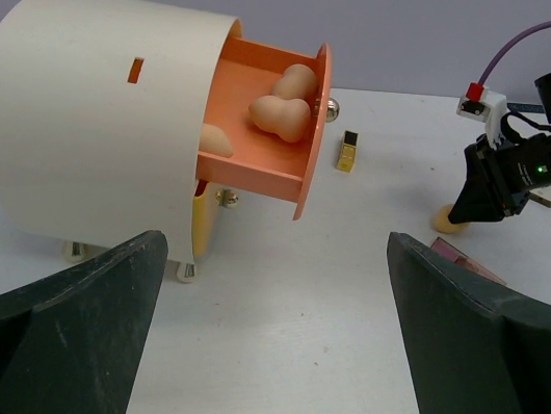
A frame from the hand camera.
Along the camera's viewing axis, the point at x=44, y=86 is 29.4 centimetres out.
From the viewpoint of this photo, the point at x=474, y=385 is 7.9 centimetres away.
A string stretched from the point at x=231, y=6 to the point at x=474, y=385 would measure 66.6 centimetres.
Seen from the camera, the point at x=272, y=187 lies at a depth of 31.8 centimetres.
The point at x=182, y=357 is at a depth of 40.9 centimetres.
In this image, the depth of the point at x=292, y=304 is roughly 46.6 centimetres.
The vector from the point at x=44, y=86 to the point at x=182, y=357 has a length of 27.1 centimetres.
